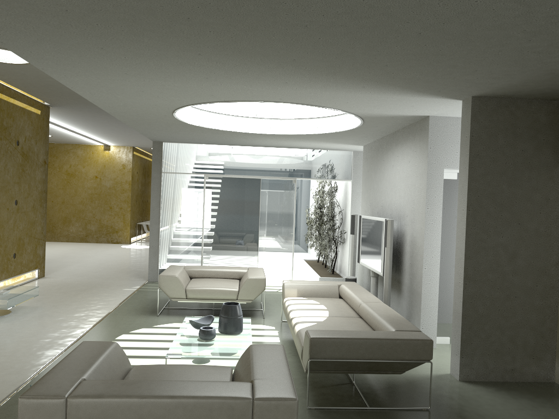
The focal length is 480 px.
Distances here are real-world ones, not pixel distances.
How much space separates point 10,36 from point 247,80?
184 cm

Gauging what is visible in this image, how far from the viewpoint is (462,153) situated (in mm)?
4704

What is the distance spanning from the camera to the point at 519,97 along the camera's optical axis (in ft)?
14.8

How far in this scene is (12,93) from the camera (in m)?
7.88

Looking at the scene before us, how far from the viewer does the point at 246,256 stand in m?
9.42

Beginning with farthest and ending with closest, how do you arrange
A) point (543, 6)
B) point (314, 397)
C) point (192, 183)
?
point (192, 183) → point (314, 397) → point (543, 6)

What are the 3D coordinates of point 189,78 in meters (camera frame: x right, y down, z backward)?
(-0.80, -1.16, -4.31)

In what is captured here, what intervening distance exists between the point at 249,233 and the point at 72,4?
692 cm

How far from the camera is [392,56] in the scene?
3.43 metres

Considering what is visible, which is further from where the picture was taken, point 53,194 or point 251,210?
point 53,194

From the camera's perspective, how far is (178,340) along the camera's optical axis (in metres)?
4.87

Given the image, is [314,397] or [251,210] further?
[251,210]

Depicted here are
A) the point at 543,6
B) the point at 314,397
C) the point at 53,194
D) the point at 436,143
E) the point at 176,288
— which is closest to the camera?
the point at 543,6

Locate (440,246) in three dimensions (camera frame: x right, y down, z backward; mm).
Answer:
(1871, 429, -5635)

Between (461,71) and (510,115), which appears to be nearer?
(461,71)

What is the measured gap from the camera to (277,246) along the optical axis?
9.46m

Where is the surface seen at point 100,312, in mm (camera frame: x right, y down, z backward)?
(-2491, 1434, -6745)

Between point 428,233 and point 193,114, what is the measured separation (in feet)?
11.8

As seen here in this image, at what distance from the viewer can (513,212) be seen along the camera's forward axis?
461 cm

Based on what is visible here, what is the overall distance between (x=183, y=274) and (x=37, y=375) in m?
2.88

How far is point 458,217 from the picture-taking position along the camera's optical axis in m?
4.73

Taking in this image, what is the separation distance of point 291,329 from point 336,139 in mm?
3894

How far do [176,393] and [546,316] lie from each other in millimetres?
3724
